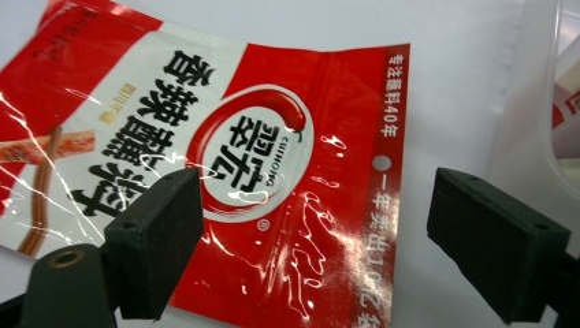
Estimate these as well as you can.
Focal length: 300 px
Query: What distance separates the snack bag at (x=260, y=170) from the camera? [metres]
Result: Maybe 0.143 m.
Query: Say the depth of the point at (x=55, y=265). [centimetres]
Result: Estimated at 5.8 cm.
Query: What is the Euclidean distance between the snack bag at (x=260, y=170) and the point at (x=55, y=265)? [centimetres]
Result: I'd say 9.3 cm.
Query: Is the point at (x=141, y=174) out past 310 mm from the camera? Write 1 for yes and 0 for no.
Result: 0
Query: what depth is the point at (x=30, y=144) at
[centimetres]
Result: Roughly 12.8 cm from the viewpoint.
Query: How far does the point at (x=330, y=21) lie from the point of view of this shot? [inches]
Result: The depth is 8.4 in.
